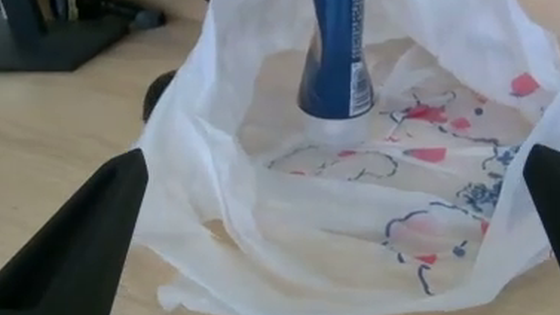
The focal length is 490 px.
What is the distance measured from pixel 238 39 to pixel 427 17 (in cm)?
15.8

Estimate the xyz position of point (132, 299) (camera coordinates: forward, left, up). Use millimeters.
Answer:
(247, 73, -71)

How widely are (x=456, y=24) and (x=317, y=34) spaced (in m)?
0.14

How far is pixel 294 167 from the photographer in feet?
1.14

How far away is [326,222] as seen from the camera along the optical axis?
279 mm

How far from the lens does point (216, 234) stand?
0.25m

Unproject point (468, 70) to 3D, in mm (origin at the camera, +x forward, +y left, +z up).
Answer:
(399, -156, 71)

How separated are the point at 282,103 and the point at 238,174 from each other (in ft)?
0.57

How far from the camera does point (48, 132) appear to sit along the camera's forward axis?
0.42 metres

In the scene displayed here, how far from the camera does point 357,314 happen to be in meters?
0.20

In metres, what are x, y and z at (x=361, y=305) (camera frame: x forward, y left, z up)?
(0.206, -0.035, -0.063)

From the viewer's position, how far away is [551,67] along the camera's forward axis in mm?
345

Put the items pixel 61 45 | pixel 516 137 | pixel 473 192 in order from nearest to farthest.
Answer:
pixel 473 192, pixel 516 137, pixel 61 45

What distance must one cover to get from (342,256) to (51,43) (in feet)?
1.68

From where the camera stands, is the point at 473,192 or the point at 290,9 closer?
the point at 473,192

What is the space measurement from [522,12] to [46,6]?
0.64 metres

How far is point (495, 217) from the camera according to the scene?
10.22 inches

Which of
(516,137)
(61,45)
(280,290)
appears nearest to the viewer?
(280,290)

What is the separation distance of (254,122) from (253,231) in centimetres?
16.4

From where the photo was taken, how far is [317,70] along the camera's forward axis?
1.108ft

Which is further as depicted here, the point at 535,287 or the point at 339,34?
the point at 339,34

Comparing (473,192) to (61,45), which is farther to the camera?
(61,45)

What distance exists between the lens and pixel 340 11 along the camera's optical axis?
30.8 cm
